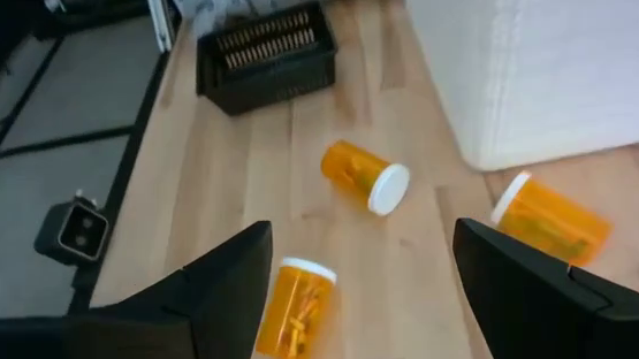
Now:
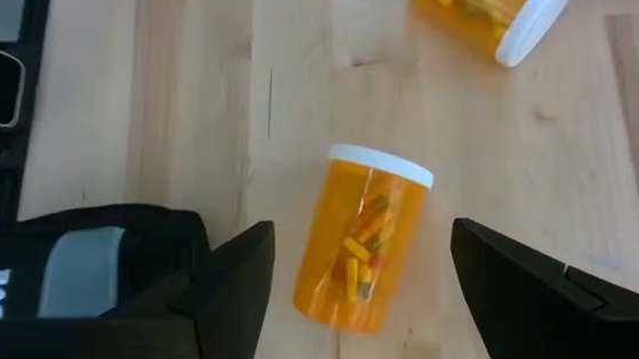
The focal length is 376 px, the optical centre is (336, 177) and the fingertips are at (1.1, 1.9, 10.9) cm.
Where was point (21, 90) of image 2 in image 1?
[104, 237]
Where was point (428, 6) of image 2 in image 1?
[340, 184]
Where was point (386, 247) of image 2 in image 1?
[313, 321]
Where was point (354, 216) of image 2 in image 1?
[294, 303]
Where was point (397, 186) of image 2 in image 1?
[319, 283]
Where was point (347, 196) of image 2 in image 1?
[290, 289]
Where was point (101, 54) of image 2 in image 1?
[153, 215]
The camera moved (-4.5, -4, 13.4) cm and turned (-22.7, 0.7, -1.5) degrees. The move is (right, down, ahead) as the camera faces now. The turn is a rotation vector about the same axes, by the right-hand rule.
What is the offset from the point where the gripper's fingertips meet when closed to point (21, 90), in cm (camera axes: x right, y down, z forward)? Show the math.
Match in image 1: (104, 237)
Lens distortion: small
Corrected for the turn = (104, 237) rotated by (22.7, -0.7, 1.5) degrees = (93, 79)
Shift in x = 93 - 21 = 72 px
Pixels from centre = 93 - 336 = -243 px
Depth = (focal length * move right - pixels from centre * move ahead) / shift = (376 * (-4.5) - (-243) * 13.4) / 72 = (-1692 - (-3256.2)) / 72 = 1564.2 / 72 = 21.7 cm
Right of the camera: about -18.5 cm
Down from the camera: about -5.2 cm
From the fingertips = (right, down, depth) - fingertips = (-18.5, -5.2, 21.7) - (1.1, 1.9, 10.9) = (-19.6, -7.1, 10.8) cm
Between the fingers? no
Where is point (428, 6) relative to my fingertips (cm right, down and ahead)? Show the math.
Match in image 1: (340, 184)
Lens distortion: small
Corrected for the turn = (340, 184) rotated by (22.7, -0.7, 1.5) degrees = (337, 28)
Shift in x = 337 - 428 = -91 px
Pixels from centre = 337 - 336 = 1 px
Depth = (focal length * move right - pixels from centre * move ahead) / shift = (376 * (-4.5) - 1 * 13.4) / (-91) = (-1692 - 13.4) / (-91) = -1705.4 / (-91) = 18.7 cm
Right of the camera = (x - centre x) * depth / focal length = (428 - 336) * 18.7 / 376 = 4.6 cm
Down from the camera = (y - centre y) * depth / focal length = (6 - 177) * 18.7 / 376 = -8.5 cm
From the fingertips = (right, down, depth) - fingertips = (4.6, -8.5, 18.7) - (1.1, 1.9, 10.9) = (3.5, -10.4, 7.8) cm
Between the fingers? no
